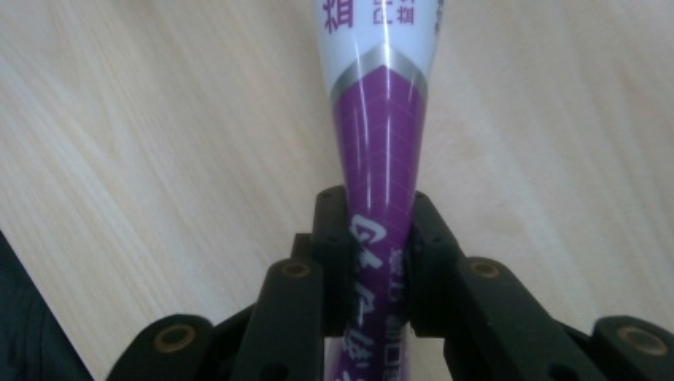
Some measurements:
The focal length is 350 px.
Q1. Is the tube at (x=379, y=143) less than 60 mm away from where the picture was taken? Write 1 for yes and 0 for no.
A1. 0

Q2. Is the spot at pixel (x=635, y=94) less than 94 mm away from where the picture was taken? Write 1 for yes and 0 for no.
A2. 0

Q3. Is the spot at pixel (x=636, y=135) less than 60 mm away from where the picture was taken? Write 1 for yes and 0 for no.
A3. 0

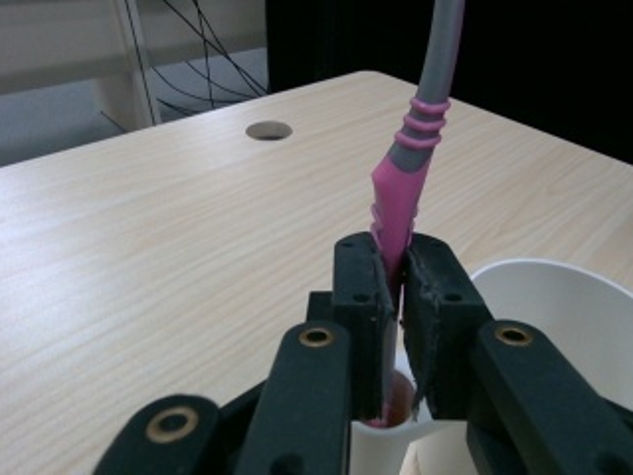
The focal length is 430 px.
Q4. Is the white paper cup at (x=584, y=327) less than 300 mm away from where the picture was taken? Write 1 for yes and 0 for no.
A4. 1

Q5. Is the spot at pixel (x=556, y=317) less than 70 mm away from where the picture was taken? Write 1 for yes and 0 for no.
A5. 0

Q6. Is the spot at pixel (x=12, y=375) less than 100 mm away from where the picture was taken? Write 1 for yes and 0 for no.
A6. 0

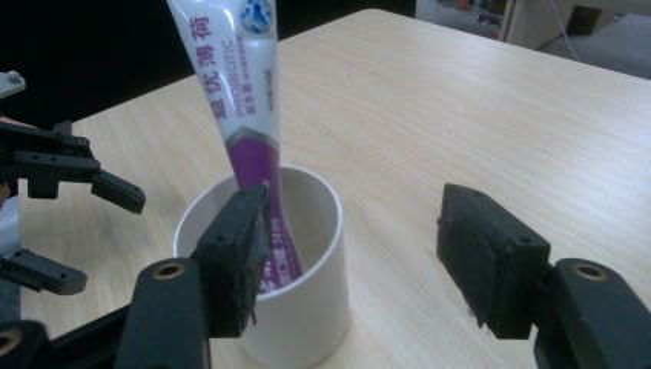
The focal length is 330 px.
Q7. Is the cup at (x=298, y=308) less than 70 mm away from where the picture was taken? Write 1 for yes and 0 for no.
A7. 0

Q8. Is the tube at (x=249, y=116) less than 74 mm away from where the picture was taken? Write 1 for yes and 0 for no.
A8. 0

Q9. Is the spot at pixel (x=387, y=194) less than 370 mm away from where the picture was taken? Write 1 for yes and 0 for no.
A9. 1

